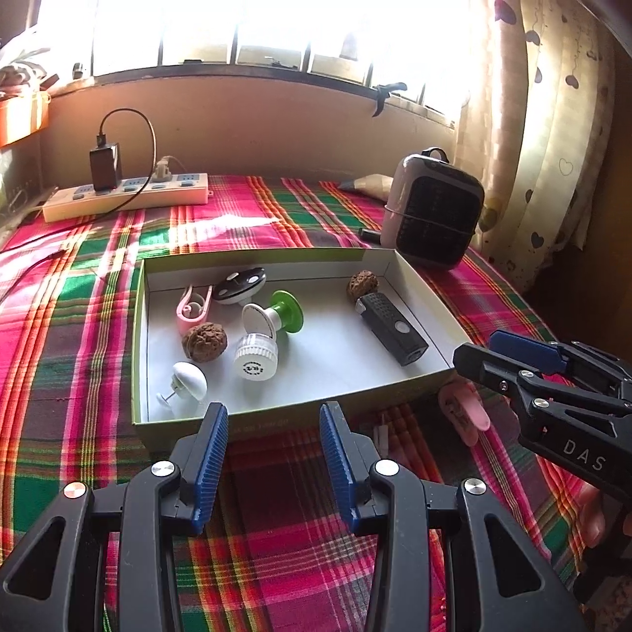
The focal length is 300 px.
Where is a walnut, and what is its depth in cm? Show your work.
Location: (205, 342)
Edges: (183, 350), (226, 335)
Size in pixels = √((226 − 183)² + (350 − 335)²) = 46 px
Physical size ≈ 2.9 cm
Distance from the camera = focal length × physical size / size in pixels = 300 × 2.9 / 46 = 18.9 cm
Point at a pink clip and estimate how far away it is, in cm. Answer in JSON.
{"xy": [192, 311], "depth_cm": 21.9}
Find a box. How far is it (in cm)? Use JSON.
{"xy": [336, 359], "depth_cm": 21.8}
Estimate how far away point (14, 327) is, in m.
0.196
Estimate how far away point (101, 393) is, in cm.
17.4
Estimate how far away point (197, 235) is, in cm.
31.8
